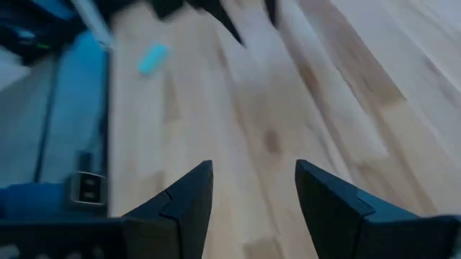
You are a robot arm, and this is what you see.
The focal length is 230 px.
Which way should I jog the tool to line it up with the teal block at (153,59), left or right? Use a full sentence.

For alignment with the teal block at (153,59), the direction of travel is left.

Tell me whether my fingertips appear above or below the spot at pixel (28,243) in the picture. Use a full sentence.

The fingertips appear above the spot at pixel (28,243) in the picture.

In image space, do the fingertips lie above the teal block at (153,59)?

No.

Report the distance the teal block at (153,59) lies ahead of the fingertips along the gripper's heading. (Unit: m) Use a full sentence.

The gripper's remaining advance to be level with the teal block at (153,59) is 0.334 m.

